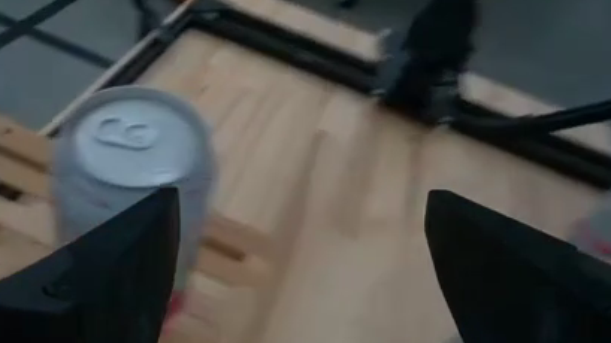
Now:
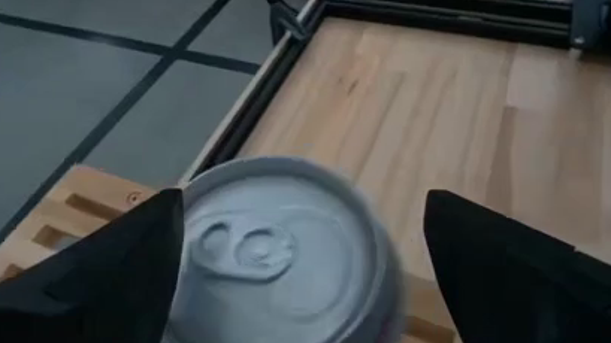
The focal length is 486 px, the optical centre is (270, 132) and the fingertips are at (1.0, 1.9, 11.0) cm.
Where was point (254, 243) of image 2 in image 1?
[135, 131]
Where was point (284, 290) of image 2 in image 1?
[148, 155]
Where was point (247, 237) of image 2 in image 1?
[131, 127]
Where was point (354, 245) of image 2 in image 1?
[194, 141]
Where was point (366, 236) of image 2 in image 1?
[201, 141]
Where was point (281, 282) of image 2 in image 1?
[147, 151]
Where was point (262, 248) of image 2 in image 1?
[140, 133]
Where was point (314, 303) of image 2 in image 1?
[165, 163]
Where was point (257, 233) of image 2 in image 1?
[138, 126]
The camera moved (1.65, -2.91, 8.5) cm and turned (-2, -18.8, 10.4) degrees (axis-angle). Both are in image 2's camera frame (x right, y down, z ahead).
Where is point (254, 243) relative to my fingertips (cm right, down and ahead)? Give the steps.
In image 1: (135, 131)
Lens distortion: small
Corrected for the turn = (135, 131) rotated by (2, 18.8, -10.4) degrees = (297, 124)
Shift in y = 124 − 243 = -119 px
Pixels from centre = 124 − 132 = -8 px
Depth = (focal length × move down − pixels from centre × move ahead) ÷ shift = (486 × (-2.91) − (-8) × 8.5) ÷ (-119) = (-1414.26 − (-68)) ÷ (-119) = -1346.26 ÷ (-119) = 11.3 cm
Right of the camera = (x − centre x) × depth ÷ focal length = (254 − 270) × 11.3 ÷ 486 = -0.4 cm
Down from the camera = (y − centre y) × depth ÷ focal length = (243 − 132) × 11.3 ÷ 486 = 2.6 cm
From the fingertips = (right, down, depth) − fingertips = (-0.4, 2.6, 11.3) − (1.0, 1.9, 11.0) = (-1.4, 0.7, 0.3) cm
Between the fingers? yes
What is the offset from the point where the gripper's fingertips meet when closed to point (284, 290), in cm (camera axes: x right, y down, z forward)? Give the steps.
In image 1: (148, 155)
Lens distortion: small
Corrected for the turn = (148, 155) rotated by (2, 18.8, -10.4) degrees = (314, 144)
Shift in y = 144 − 290 = -146 px
Pixels from centre = 144 − 132 = 12 px
Depth = (focal length × move down − pixels from centre × move ahead) ÷ shift = (486 × (-2.91) − 12 × 8.5) ÷ (-146) = (-1414.26 − 102) ÷ (-146) = -1516.26 ÷ (-146) = 10.4 cm
Right of the camera = (x − centre x) × depth ÷ focal length = (284 − 270) × 10.4 ÷ 486 = 0.3 cm
Down from the camera = (y − centre y) × depth ÷ focal length = (290 − 132) × 10.4 ÷ 486 = 3.4 cm
From the fingertips = (right, down, depth) − fingertips = (0.3, 3.4, 10.4) − (1.0, 1.9, 11.0) = (-0.7, 1.5, -0.6) cm
Between the fingers? maybe
